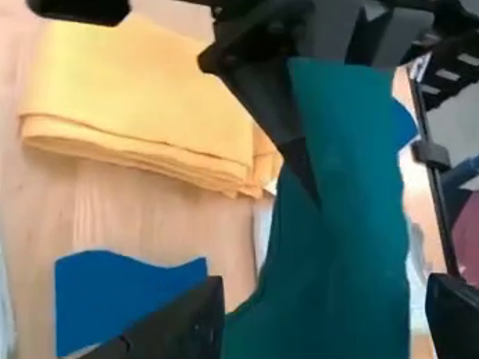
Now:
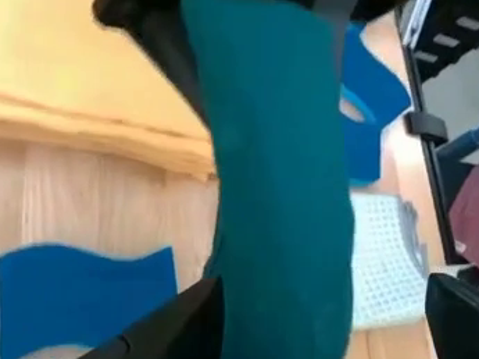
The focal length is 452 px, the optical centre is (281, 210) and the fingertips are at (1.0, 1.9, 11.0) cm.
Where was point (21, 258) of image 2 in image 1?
[74, 262]
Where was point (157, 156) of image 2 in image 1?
[193, 175]
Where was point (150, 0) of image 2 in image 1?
[248, 58]
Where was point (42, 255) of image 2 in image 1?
[92, 260]
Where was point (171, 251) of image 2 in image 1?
[204, 260]
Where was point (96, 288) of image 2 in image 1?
[139, 291]
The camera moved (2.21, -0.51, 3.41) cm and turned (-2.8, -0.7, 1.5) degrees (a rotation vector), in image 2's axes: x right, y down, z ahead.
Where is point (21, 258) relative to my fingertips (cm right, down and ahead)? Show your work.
Same point in image 1: (74, 262)
Lens distortion: small
Without the rotation = (74, 262) rotated by (2.8, 0.7, -1.5) degrees = (83, 245)
Disparity in x = 83 - 21 = 62 px
Pixels from centre = 83 - 281 = -198 px
Depth = (focal length × move right - pixels from centre × move ahead) / disparity = (452 × 2.21 - (-198) × 3.41) / 62 = (998.92 - (-675.18)) / 62 = 1674.1 / 62 = 27.0 cm
Right of the camera = (x - centre x) × depth / focal length = (21 - 281) × 27.0 / 452 = -15.5 cm
Down from the camera = (y - centre y) × depth / focal length = (258 - 210) × 27.0 / 452 = 2.9 cm
Offset = (right, down, depth) - fingertips = (-15.5, 2.9, 27.0) - (1.0, 1.9, 11.0) = (-16.5, 1.0, 16.0) cm
Between the fingers? no
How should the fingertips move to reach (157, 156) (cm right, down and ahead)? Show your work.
Same point in image 1: (193, 175)
Lens distortion: small
Without the rotation = (193, 175) rotated by (2.8, 0.7, -1.5) degrees = (197, 155)
Disparity in x = 197 - 157 = 40 px
Pixels from centre = 197 - 281 = -84 px
Depth = (focal length × move right - pixels from centre × move ahead) / disparity = (452 × 2.21 - (-84) × 3.41) / 40 = (998.92 - (-286.44)) / 40 = 1285.36 / 40 = 32.1 cm
Right of the camera = (x - centre x) × depth / focal length = (157 - 281) × 32.1 / 452 = -8.8 cm
Down from the camera = (y - centre y) × depth / focal length = (156 - 210) × 32.1 / 452 = -3.8 cm
Offset = (right, down, depth) - fingertips = (-8.8, -3.8, 32.1) - (1.0, 1.9, 11.0) = (-9.8, -5.7, 21.1) cm
Between the fingers? no
